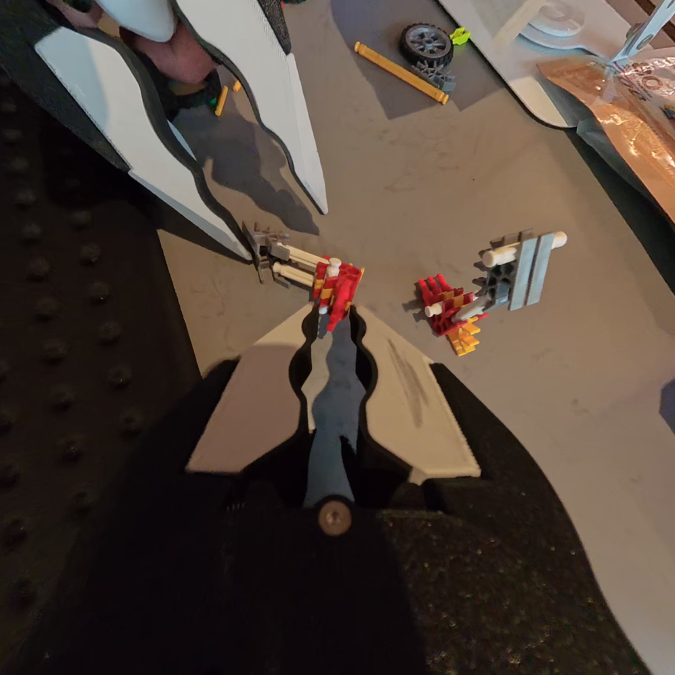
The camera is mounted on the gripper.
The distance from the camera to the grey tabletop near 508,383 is 16.4 centimeters.
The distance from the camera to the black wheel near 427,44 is 23.4 centimeters.
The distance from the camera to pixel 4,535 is 10.7 centimeters.
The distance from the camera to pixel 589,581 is 4.8 centimeters.
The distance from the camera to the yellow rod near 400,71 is 22.2 centimeters.
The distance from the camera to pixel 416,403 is 8.0 centimeters.
